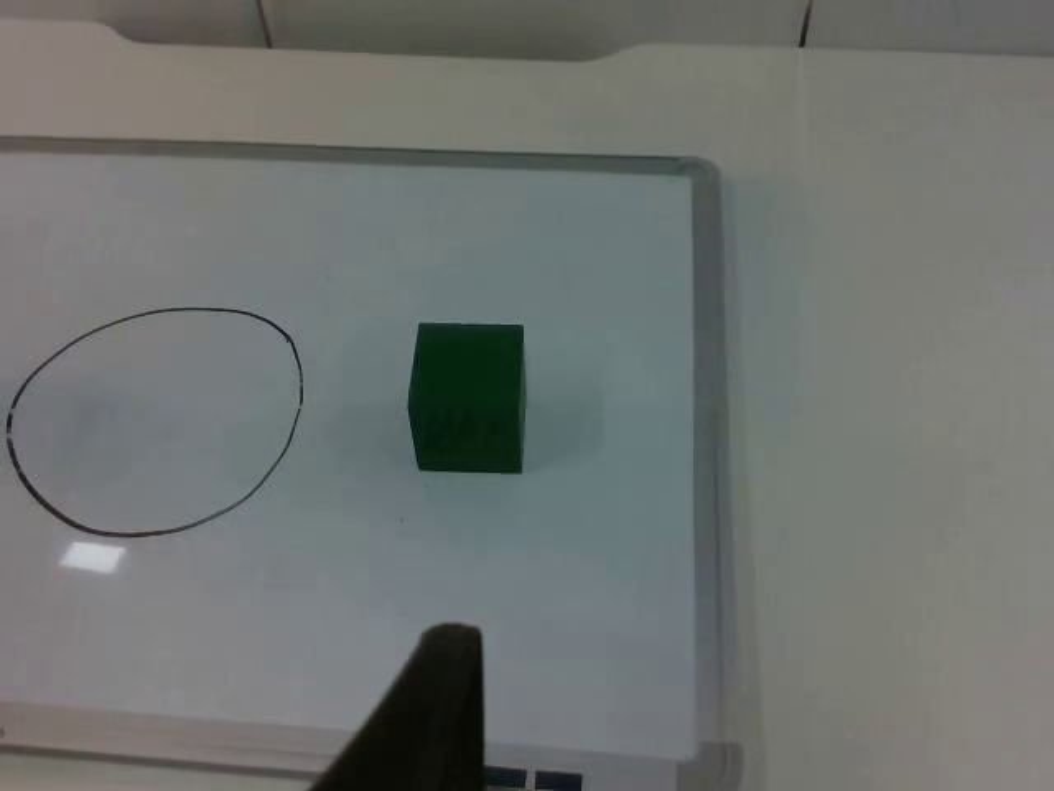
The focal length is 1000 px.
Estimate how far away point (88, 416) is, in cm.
50.2
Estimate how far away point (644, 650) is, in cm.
40.8
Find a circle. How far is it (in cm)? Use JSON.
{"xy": [158, 419], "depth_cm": 49.8}
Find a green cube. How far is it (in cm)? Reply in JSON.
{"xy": [470, 378], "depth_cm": 43.6}
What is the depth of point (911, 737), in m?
0.39
